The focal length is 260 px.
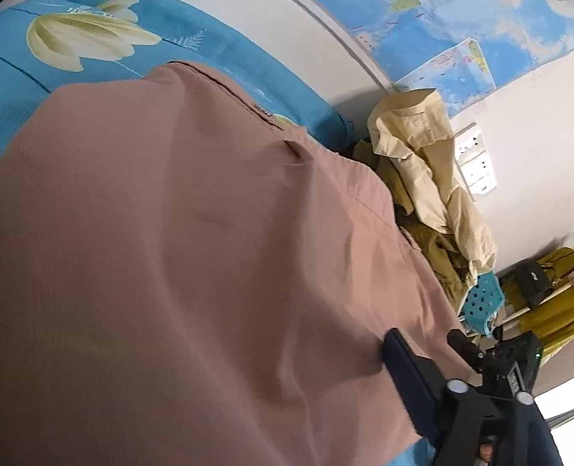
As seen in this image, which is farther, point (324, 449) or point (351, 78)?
point (351, 78)

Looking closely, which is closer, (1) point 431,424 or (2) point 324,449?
(1) point 431,424

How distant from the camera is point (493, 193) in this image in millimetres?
537

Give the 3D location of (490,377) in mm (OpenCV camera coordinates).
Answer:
(203, 137, 173)

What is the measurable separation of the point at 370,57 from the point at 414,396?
1.309 feet

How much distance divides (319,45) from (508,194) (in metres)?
0.632

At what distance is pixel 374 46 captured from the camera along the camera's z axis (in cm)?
29.2

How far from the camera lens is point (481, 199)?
553 mm

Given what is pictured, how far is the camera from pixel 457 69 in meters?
0.304

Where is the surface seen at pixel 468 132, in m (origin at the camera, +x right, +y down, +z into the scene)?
(0.349, -0.208, 0.403)

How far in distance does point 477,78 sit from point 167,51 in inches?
18.33

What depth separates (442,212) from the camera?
354 millimetres

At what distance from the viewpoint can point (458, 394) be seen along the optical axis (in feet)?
0.191

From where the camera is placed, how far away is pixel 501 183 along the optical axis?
1.677 ft

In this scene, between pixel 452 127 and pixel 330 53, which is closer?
pixel 330 53

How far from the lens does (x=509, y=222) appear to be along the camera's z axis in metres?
0.640

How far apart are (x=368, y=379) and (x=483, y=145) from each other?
1.845 ft
